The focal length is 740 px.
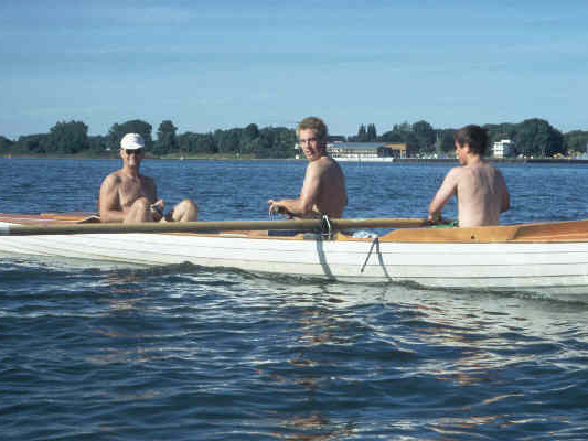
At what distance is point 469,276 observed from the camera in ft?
26.9

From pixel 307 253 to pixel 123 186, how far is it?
113 inches

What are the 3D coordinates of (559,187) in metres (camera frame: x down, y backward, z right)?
(-2.28, -51.47, 18.62)

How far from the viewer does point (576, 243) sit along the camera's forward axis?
7.39 metres

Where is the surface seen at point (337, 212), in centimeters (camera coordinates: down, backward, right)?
(-10, -919, 54)

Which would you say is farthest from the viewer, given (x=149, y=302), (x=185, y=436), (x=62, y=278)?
(x=62, y=278)

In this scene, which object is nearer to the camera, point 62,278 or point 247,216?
point 62,278

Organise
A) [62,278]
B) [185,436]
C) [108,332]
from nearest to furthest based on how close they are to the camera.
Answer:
[185,436] → [108,332] → [62,278]

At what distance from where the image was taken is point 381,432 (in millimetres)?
4542

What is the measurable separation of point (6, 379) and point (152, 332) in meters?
1.68

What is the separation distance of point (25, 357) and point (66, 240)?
5.48 meters

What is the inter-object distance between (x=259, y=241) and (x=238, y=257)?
427mm

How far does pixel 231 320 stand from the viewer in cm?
737

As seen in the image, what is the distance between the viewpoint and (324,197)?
8979 millimetres

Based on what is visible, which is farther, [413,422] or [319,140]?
[319,140]

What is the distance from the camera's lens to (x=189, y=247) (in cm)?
1006

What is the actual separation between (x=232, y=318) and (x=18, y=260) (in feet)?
17.4

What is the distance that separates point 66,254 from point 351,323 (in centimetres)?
582

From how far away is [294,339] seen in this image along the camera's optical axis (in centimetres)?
665

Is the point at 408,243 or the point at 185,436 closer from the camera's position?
the point at 185,436

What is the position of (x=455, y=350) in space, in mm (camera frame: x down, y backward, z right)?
(1098, -6241, 1364)

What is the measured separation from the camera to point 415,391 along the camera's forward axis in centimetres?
524

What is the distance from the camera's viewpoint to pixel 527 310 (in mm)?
7655
